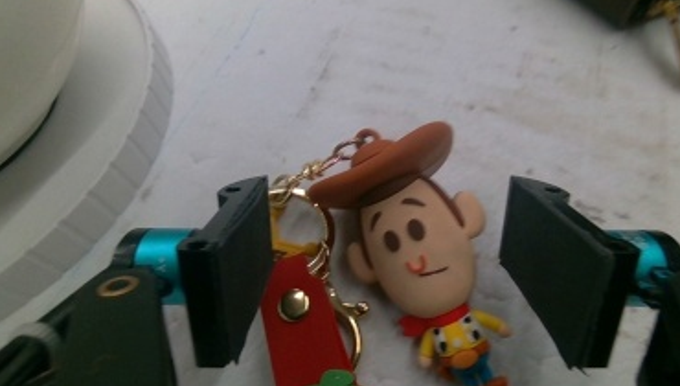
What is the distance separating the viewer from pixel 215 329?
0.068 m

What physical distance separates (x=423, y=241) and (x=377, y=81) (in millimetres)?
77

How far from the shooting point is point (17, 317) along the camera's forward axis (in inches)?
4.30

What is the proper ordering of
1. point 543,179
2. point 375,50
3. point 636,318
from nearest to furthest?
point 636,318
point 543,179
point 375,50

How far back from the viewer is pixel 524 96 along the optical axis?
0.467 feet

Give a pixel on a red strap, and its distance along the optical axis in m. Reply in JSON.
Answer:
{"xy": [307, 339], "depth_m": 0.093}

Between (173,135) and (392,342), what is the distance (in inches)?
3.88

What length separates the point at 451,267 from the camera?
9.0 cm

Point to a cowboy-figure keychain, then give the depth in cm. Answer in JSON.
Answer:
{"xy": [423, 247], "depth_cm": 9.1}

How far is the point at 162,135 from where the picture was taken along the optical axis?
13.8cm

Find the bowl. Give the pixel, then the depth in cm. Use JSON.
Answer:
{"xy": [8, 63], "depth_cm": 8.8}

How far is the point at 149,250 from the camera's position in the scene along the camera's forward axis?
0.244 ft

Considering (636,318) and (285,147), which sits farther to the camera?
(285,147)

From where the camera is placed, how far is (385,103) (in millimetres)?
143

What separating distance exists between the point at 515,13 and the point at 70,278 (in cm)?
18.7

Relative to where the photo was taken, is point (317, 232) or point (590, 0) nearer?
point (317, 232)

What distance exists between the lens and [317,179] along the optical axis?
0.415 ft

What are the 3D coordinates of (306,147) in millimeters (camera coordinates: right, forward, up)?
(-11, 134, 15)

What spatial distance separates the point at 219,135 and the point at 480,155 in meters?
0.088

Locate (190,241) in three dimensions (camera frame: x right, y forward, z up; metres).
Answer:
(-0.026, 0.069, -0.008)
